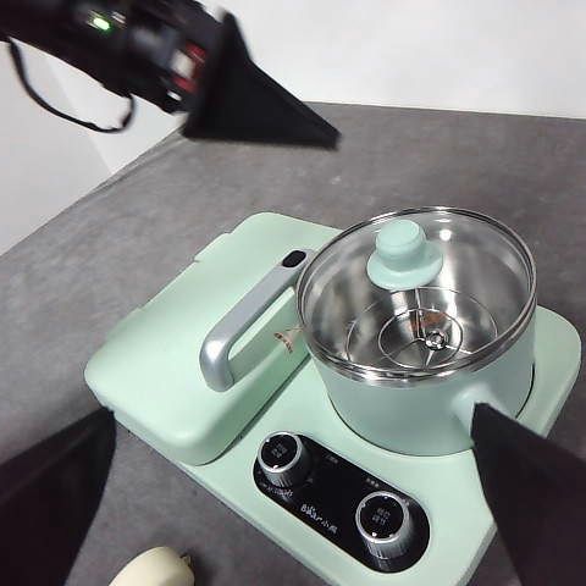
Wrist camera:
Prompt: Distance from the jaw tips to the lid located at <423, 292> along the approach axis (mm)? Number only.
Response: 236

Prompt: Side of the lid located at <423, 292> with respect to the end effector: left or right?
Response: right

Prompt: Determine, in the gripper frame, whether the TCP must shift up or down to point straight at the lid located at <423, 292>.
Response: down

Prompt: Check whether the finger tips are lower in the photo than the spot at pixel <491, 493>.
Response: no

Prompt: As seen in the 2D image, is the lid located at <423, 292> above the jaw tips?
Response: yes

